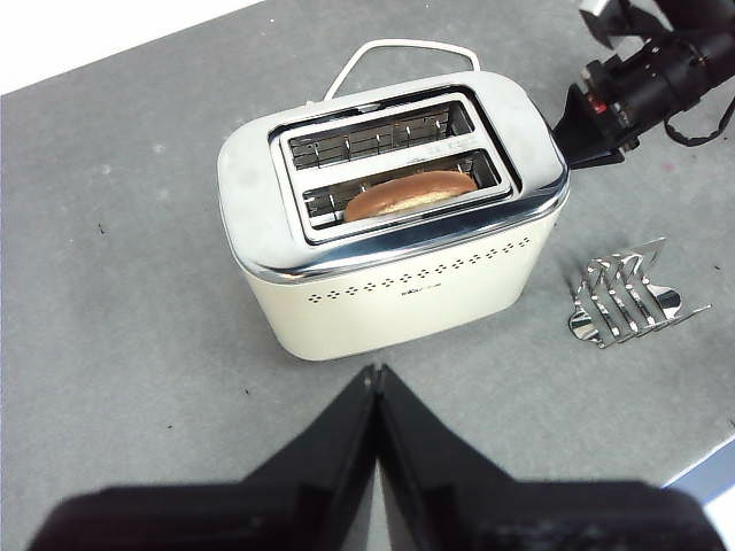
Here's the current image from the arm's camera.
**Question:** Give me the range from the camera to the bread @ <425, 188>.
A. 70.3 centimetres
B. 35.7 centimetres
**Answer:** B

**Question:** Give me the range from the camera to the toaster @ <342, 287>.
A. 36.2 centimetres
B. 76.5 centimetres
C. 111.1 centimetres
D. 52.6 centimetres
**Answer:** A

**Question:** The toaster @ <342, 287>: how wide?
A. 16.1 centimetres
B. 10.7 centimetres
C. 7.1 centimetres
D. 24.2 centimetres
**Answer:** D

